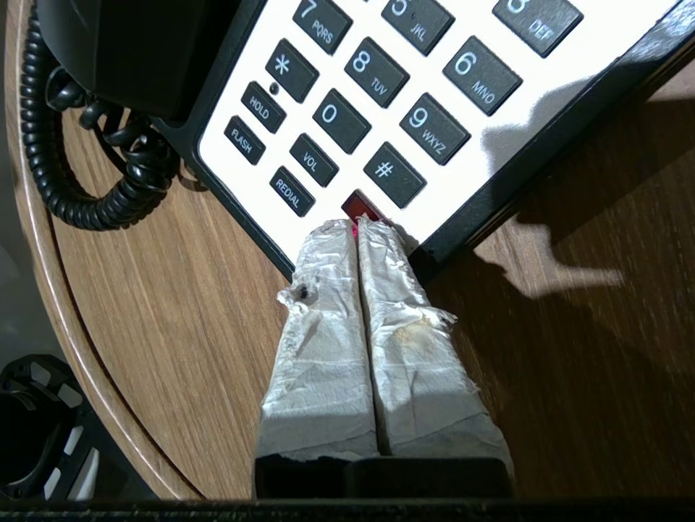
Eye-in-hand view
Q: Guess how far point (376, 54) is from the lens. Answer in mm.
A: 113 mm
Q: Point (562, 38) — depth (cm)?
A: 9.5 cm
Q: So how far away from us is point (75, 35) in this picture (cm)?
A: 12.1 cm
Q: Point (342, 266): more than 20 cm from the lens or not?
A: no
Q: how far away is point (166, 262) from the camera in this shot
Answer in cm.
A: 21.4 cm
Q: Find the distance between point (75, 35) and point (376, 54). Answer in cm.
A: 8.2 cm
